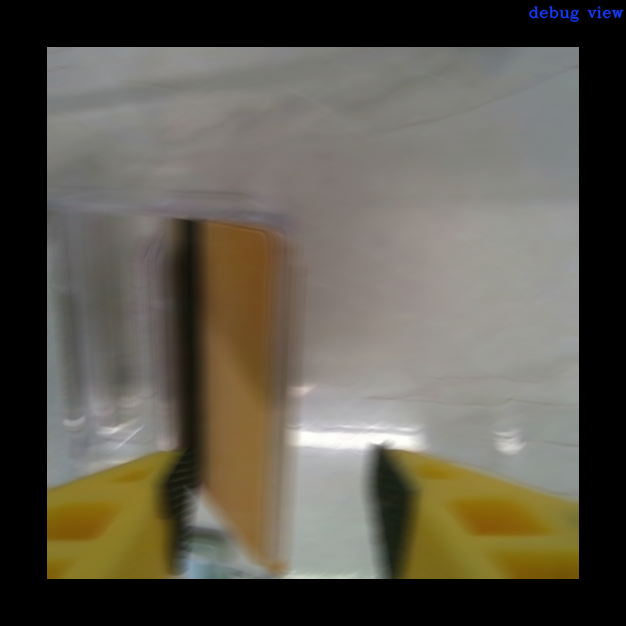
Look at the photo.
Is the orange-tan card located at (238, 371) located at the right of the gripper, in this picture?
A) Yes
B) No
B
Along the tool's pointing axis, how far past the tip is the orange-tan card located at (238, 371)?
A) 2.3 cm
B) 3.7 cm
B
